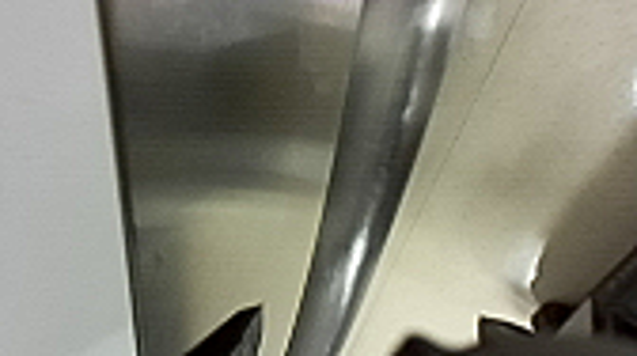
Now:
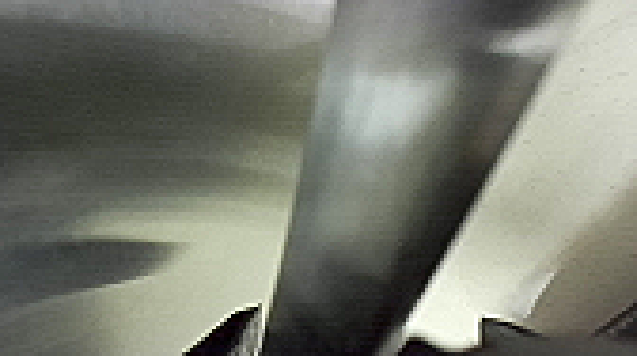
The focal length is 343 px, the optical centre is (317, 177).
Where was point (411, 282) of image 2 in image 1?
on the gripper
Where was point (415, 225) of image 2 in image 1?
on the gripper
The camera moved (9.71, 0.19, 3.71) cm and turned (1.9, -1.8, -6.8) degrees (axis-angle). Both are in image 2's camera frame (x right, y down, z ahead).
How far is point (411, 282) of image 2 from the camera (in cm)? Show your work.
In image 1: it moves with the camera, so can't triangulate
Depth by eye ≈ 6.9 cm
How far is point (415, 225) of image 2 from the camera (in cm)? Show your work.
In image 1: it moves with the camera, so can't triangulate
Depth by eye ≈ 6.0 cm
